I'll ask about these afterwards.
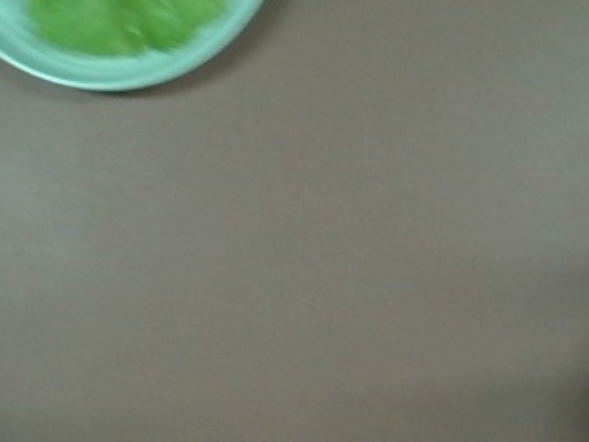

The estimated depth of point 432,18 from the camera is 42.8 centimetres.
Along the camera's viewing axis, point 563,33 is 42.6 centimetres out.
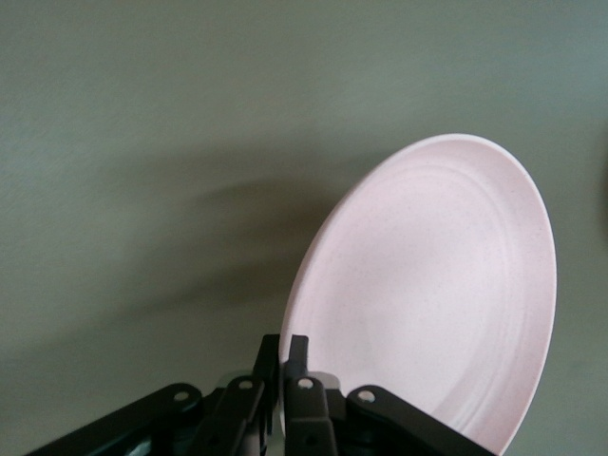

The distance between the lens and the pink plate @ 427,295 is 20.1 centimetres.
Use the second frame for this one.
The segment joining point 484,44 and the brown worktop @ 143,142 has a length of 27.1 centimetres.
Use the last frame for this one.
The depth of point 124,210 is 22.0 centimetres.
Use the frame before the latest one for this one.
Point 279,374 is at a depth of 43.1 centimetres.
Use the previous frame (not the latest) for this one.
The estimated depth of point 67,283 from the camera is 43.4 centimetres.
